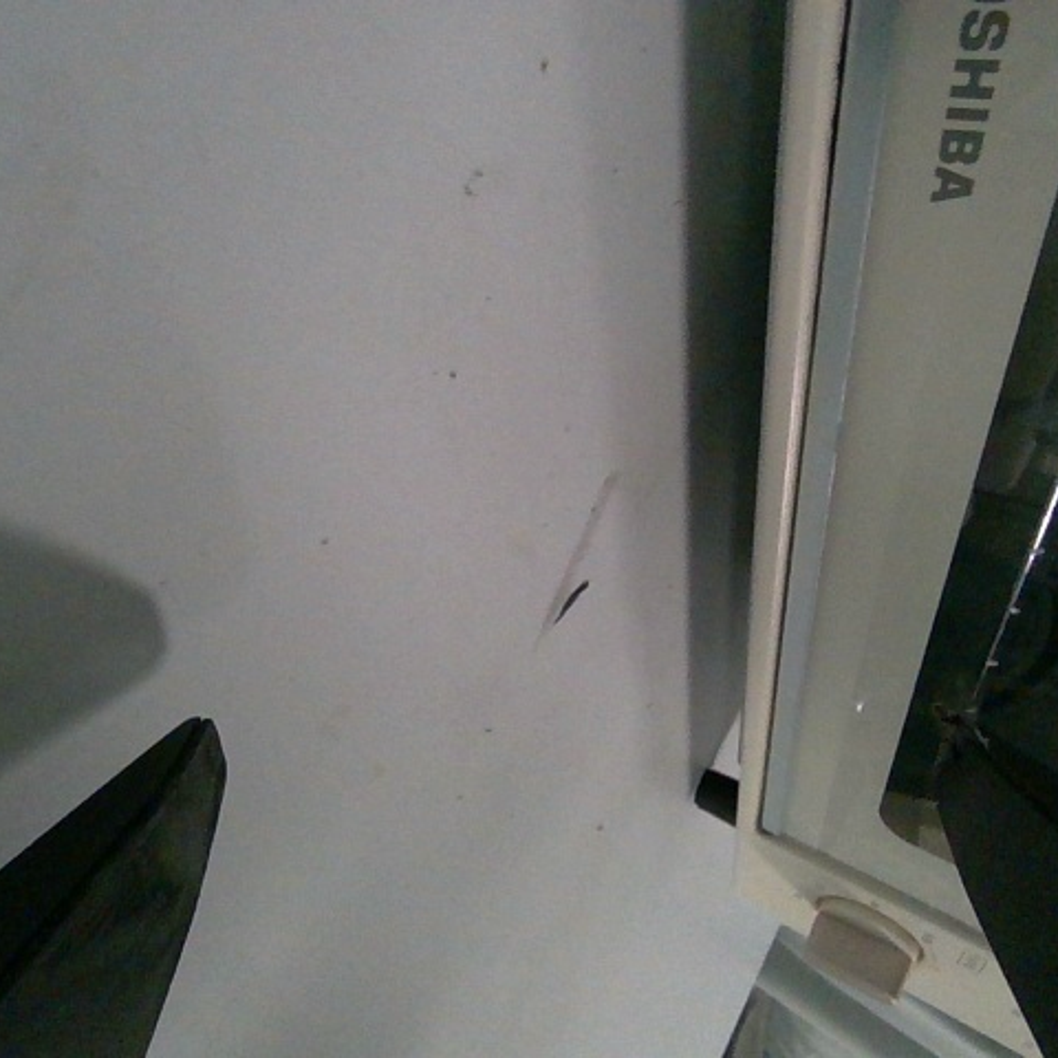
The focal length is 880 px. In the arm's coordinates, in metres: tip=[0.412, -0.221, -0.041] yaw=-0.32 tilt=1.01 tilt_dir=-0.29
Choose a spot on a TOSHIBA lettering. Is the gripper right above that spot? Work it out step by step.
TOSHIBA lettering: pixel (962, 98)
Where the gripper would land: (301, 619)
Gap right in the image ≈ 0.093 m
Gap up in the image ≈ 0.065 m
Image right, in the arm's axes = (cos(yaw), sin(yaw)) = (cos(-0.32), sin(-0.32)) = (0.949, -0.315)
Image up, in the arm's axes = (-sin(yaw), cos(yaw)) = (0.315, 0.949)
Move = gap right × image right + gap up × image up = 0.093 × (0.949, -0.315) + 0.065 × (0.315, 0.949) = (0.109, 0.032) m
Target = tip + move = (0.412, -0.221) + (0.109, 0.032) = (0.521, -0.189) m
Length of the move = √(0.109² + 0.032²) = 0.114 m
Lined up (within 0.02 m)? 0.114 ≥ 0.02, so no
